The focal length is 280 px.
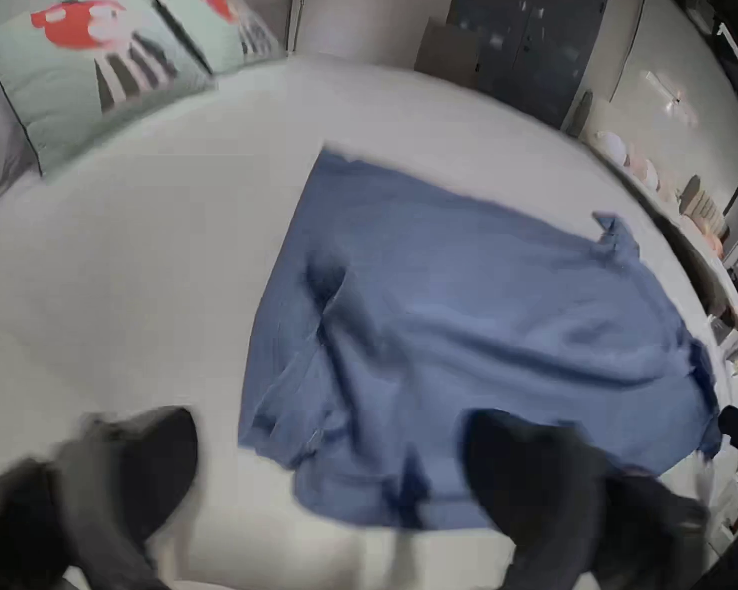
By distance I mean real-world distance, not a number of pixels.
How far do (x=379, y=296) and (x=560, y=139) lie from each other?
1315 millimetres

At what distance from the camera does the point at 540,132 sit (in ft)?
2.727

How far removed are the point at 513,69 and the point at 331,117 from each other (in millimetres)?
2744

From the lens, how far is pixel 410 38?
1.759 metres

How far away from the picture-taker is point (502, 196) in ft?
1.119

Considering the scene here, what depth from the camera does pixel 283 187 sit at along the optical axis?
0.250 m

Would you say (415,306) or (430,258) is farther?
(430,258)

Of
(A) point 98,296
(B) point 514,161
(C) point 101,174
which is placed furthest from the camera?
(B) point 514,161

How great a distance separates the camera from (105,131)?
241mm

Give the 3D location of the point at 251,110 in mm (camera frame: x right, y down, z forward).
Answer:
(-183, -299, 367)

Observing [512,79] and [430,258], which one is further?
[512,79]

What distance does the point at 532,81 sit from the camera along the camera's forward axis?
1.924m

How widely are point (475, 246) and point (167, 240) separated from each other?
0.257 meters

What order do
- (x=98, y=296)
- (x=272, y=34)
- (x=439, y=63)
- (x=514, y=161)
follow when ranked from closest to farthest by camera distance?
(x=98, y=296), (x=514, y=161), (x=272, y=34), (x=439, y=63)

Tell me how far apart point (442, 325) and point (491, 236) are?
128 millimetres

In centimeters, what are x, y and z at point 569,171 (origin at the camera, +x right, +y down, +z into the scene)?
(53.3, -30.8, 58.1)

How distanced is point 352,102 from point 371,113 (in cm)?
7.0

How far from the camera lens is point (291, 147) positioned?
0.300 m

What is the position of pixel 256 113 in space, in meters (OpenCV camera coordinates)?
(-0.170, -0.287, 0.361)

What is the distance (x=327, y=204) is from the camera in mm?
244

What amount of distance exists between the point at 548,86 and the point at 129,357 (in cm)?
333.6

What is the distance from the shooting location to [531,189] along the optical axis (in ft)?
1.289

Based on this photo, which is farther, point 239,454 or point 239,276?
point 239,276
